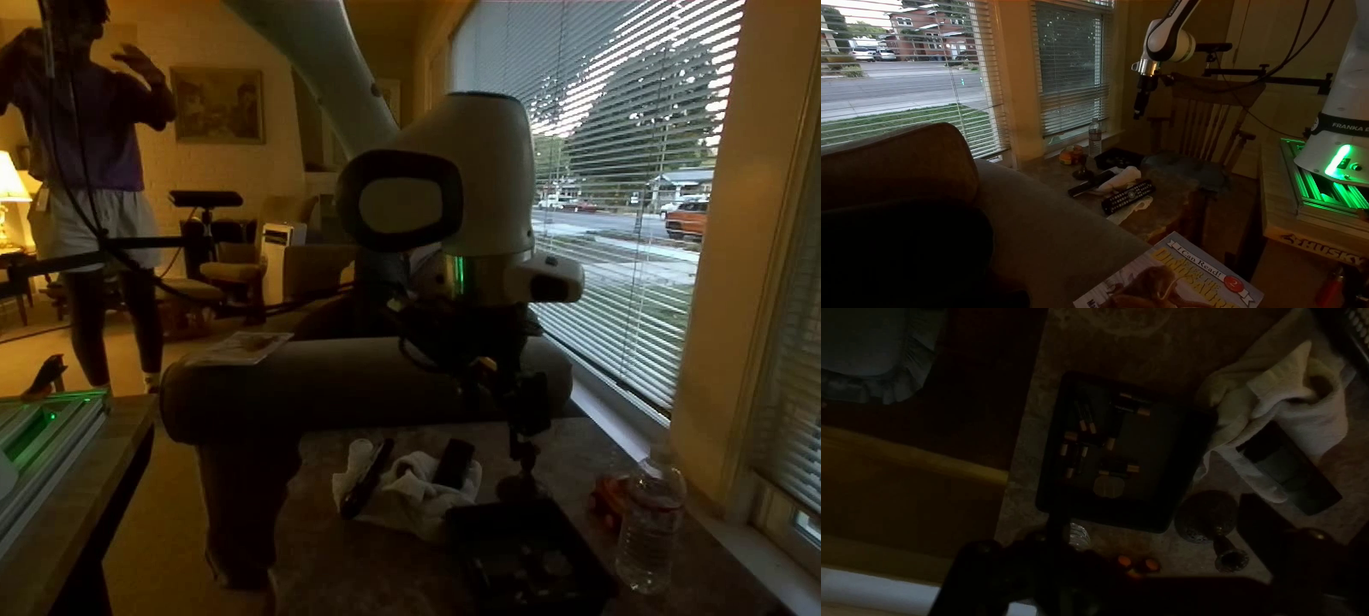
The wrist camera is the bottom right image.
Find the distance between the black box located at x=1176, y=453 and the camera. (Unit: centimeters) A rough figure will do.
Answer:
40 centimeters
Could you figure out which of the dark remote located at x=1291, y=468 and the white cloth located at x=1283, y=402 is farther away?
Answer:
The dark remote
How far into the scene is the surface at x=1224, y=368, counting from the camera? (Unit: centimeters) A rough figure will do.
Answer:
35 centimeters
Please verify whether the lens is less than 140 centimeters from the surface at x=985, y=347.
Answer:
Yes
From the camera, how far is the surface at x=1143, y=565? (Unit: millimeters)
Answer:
479 millimeters
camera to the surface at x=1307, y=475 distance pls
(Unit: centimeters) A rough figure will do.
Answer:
39 centimeters
